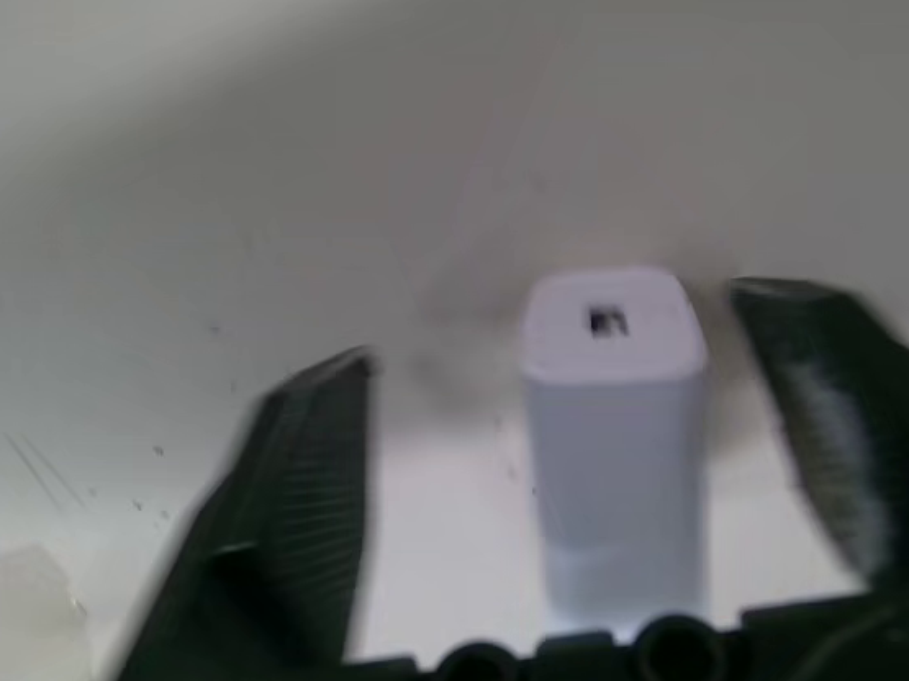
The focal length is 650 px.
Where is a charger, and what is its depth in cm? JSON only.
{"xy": [611, 432], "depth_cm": 8.6}
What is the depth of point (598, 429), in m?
0.086
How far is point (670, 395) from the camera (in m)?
0.084
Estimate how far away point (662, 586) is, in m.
0.095
